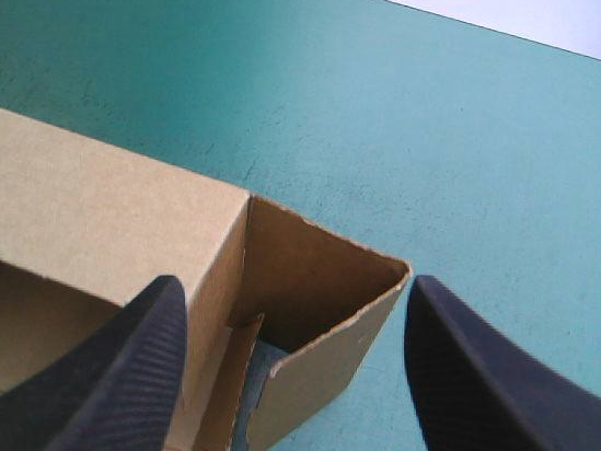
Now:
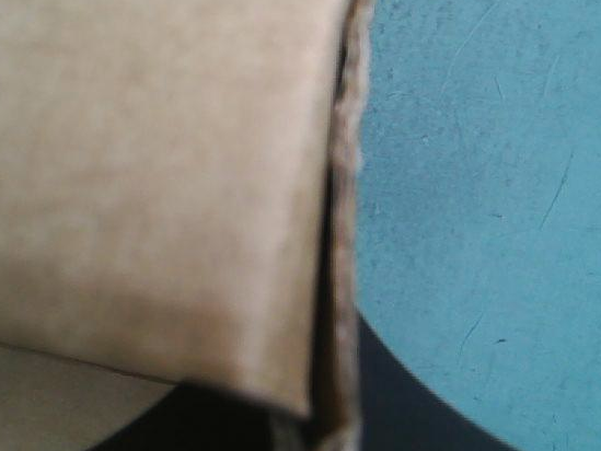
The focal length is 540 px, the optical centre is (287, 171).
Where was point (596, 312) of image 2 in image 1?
[360, 387]
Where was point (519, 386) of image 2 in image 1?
[314, 429]
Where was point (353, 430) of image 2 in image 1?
on the gripper
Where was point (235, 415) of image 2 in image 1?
on the gripper
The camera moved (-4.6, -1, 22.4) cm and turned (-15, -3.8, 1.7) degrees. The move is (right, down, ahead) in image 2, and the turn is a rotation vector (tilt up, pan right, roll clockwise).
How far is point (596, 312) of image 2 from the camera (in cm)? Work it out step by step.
Match in image 1: (360, 387)
Lens distortion: small
With the camera's turn undone = (360, 387) rotated by (15, 3.8, -1.7) degrees = (395, 234)
Parallax in x = 395 - 596 = -201 px
Pixels from centre = 395 - 287 = 108 px
Depth = (focal length * move right - pixels from centre * move ahead) / parallax = (540 * (-4.6) - 108 * 22.4) / (-201) = (-2484 - 2419.2) / (-201) = -4903.2 / (-201) = 24.4 cm
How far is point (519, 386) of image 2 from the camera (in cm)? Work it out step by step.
Match in image 1: (314, 429)
Lens distortion: small
With the camera's turn undone = (314, 429) rotated by (15, 3.8, -1.7) degrees = (352, 271)
Parallax in x = 352 - 519 = -167 px
Pixels from centre = 352 - 287 = 65 px
Depth = (focal length * move right - pixels from centre * move ahead) / parallax = (540 * (-4.6) - 65 * 22.4) / (-167) = (-2484 - 1456) / (-167) = -3940 / (-167) = 23.6 cm
